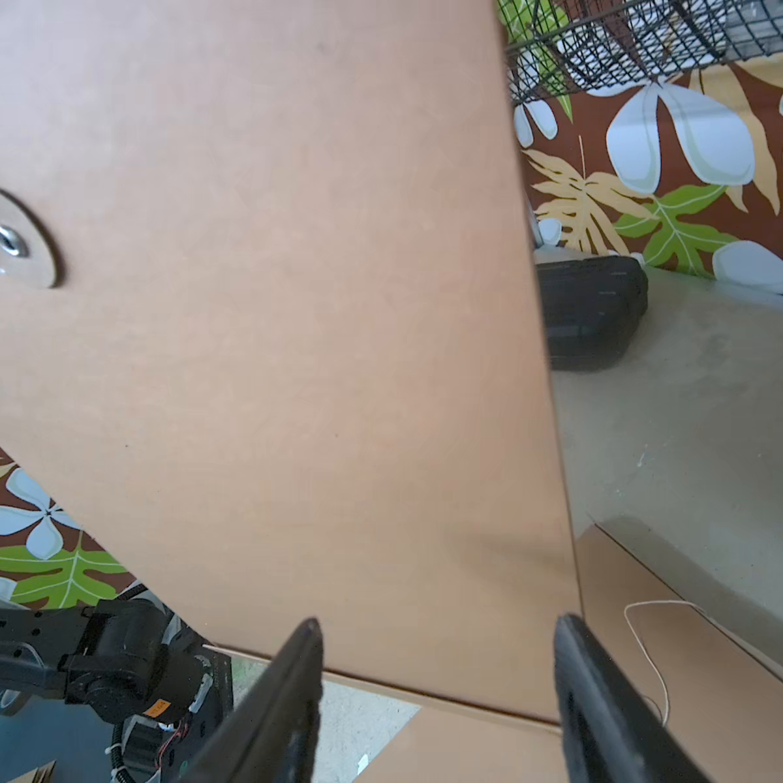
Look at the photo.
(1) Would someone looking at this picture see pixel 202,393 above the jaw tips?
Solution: yes
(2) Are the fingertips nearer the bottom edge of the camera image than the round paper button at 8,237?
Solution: yes
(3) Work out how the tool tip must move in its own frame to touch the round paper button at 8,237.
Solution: 11.5cm to the left, 7.0cm up and 5.8cm forward
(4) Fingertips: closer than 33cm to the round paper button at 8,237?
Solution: yes
